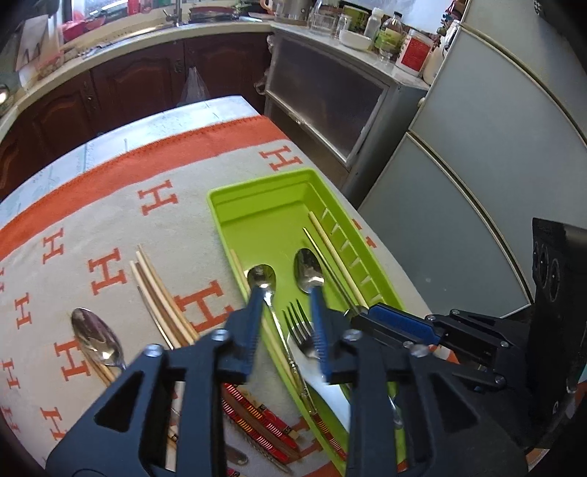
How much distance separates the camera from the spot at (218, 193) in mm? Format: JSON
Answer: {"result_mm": 202}
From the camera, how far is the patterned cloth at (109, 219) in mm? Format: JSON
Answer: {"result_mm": 210}
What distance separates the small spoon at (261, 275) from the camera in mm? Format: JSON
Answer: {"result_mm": 198}
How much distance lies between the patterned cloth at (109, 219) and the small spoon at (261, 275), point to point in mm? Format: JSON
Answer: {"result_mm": 198}
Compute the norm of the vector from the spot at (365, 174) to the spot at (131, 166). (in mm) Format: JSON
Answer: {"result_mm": 653}
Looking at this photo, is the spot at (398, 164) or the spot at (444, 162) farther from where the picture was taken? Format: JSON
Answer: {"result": "spot at (398, 164)"}
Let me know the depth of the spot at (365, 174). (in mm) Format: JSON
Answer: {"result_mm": 692}
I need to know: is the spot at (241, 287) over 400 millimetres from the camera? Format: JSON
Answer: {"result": false}
